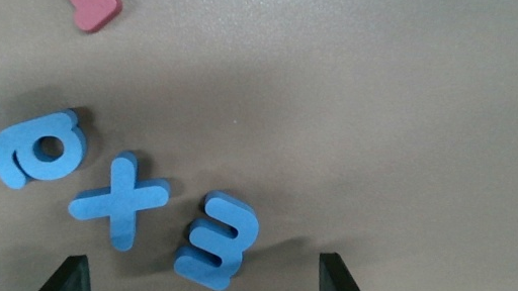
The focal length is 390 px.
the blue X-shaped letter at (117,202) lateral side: left
